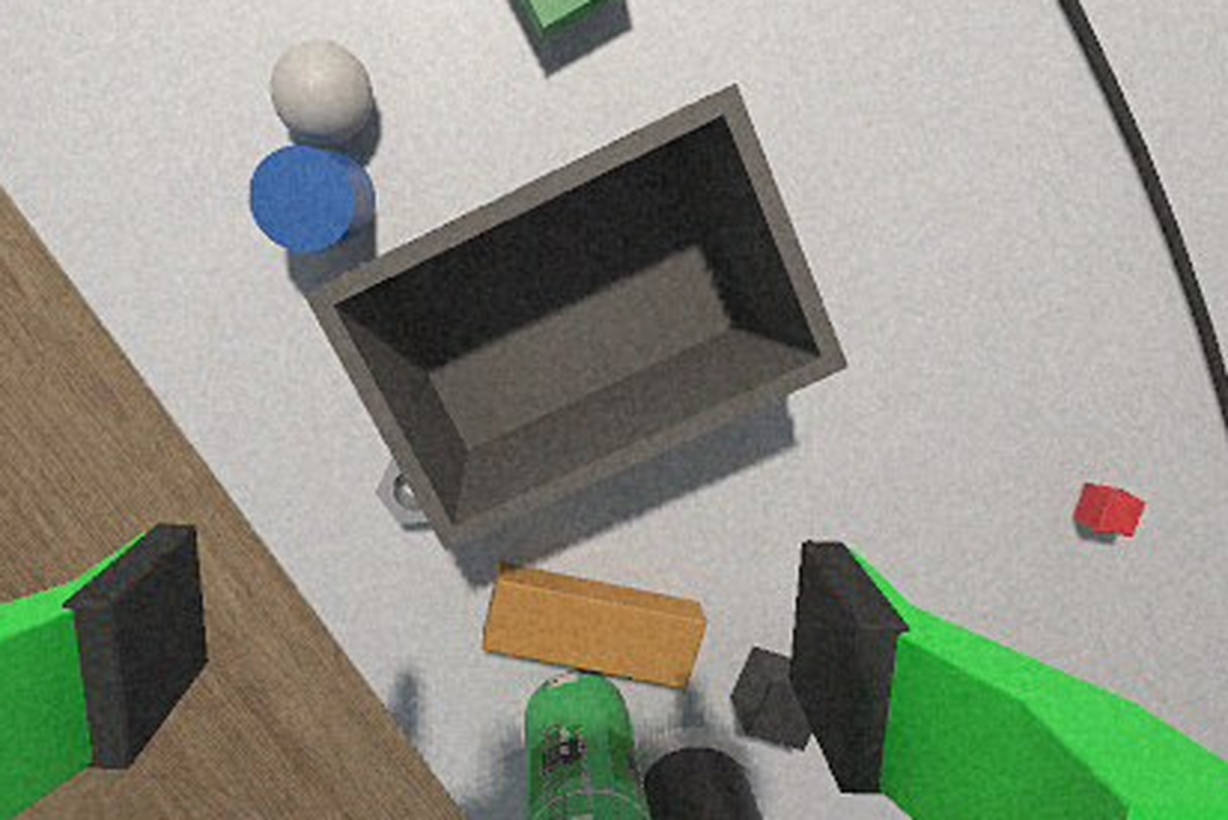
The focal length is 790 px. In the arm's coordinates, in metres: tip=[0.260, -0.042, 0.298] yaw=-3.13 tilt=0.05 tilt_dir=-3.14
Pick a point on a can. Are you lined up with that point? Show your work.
Can: pixel (582, 770)
Going straight down, the gripper lands at: (510, 340)
Error right in the image: about 0.032 m
Error up in the image: about -0.170 m
Image right, in the arm's axes = (cos(yaw), sin(yaw)) = (cos(-3.13), sin(-3.13)) = (-1.000, -0.012)
Image up, in the arm's axes = (-sin(yaw), cos(yaw)) = (0.012, -1.000)
Move = error right * image right + error up * image up = 0.032 * (-1.000, -0.012) + (-0.170) * (0.012, -1.000) = (-0.034, 0.170) m
Goal = tip + move = (0.260, -0.042) + (-0.034, 0.170) = (0.226, 0.128) m
Distance to move = sqrt((-0.034)^2 + 0.170^2) = 0.173 m
Lined up (within 0.02 m)? 0.173 >= 0.02, so no
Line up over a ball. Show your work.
Ball: pixel (320, 90)
Going straight down, the gripper lands at: (510, 340)
Error right in the image: about -0.073 m
Error up in the image: about 0.102 m
Image right, in the arm's axes = (cos(yaw), sin(yaw)) = (cos(-3.13), sin(-3.13)) = (-1.000, -0.012)
Image up, in the arm's axes = (-sin(yaw), cos(yaw)) = (0.012, -1.000)
Move = error right * image right + error up * image up = -0.073 * (-1.000, -0.012) + 0.102 * (0.012, -1.000) = (0.074, -0.101) m
Goal = tip + move = (0.260, -0.042) + (0.074, -0.101) = (0.334, -0.143) m
Distance to move = sqrt(0.074^2 + (-0.101)^2) = 0.125 m
Lined up already (within 0.02 m)? 0.125 >= 0.02, so no
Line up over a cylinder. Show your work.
Cylinder: pixel (311, 198)
Going straight down, the gripper lands at: (510, 340)
Error right in the image: about -0.076 m
Error up in the image: about 0.063 m
Image right, in the arm's axes = (cos(yaw), sin(yaw)) = (cos(-3.13), sin(-3.13)) = (-1.000, -0.012)
Image up, in the arm's axes = (-sin(yaw), cos(yaw)) = (0.012, -1.000)
Move = error right * image right + error up * image up = -0.076 * (-1.000, -0.012) + 0.063 * (0.012, -1.000) = (0.077, -0.062) m
Goal = tip + move = (0.260, -0.042) + (0.077, -0.062) = (0.337, -0.104) m
Distance to move = sqrt(0.077^2 + (-0.062)^2) = 0.099 m
Lined up already (within 0.02 m)? 0.099 >= 0.02, so no
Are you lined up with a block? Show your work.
Block: pixel (594, 624)
Going straight down, the gripper lands at: (510, 340)
Error right in the image: about 0.040 m
Error up in the image: about -0.133 m
Image right, in the arm's axes = (cos(yaw), sin(yaw)) = (cos(-3.13), sin(-3.13)) = (-1.000, -0.012)
Image up, in the arm's axes = (-sin(yaw), cos(yaw)) = (0.012, -1.000)
Move = error right * image right + error up * image up = 0.040 * (-1.000, -0.012) + (-0.133) * (0.012, -1.000) = (-0.042, 0.133) m
Goal = tip + move = (0.260, -0.042) + (-0.042, 0.133) = (0.218, 0.091) m
Distance to move = sqrt((-0.042)^2 + 0.133^2) = 0.139 m
Lined up (within 0.02 m)? 0.139 >= 0.02, so no
